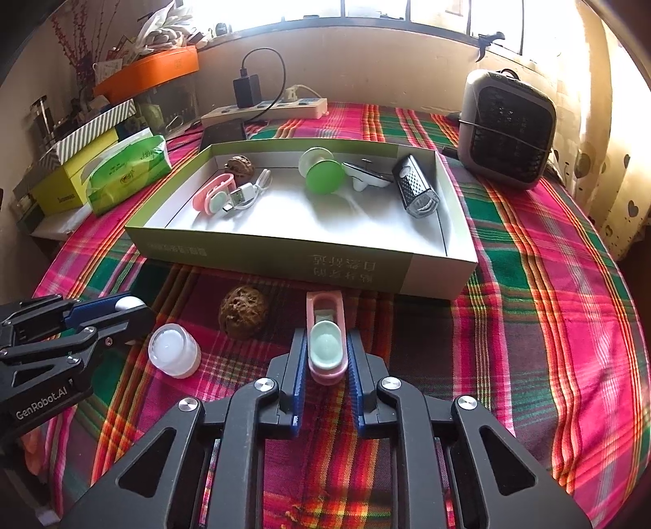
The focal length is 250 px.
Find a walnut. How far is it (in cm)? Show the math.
Position in the image: (243, 311)
Opposite edges: (238, 339), (247, 285)
Span in the image = √((247 - 238)² + (339 - 285)²) = 55 px
Physical span ≈ 2.8 cm
Distance = focal length × physical span / span in the image = 250 × 2.8 / 55 = 12.7 cm
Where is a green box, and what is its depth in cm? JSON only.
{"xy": [428, 259], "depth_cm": 11.8}
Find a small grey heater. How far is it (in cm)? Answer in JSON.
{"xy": [507, 123], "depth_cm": 17.8}
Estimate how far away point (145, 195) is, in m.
0.251
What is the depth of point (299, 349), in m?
0.101
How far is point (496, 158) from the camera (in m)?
0.212
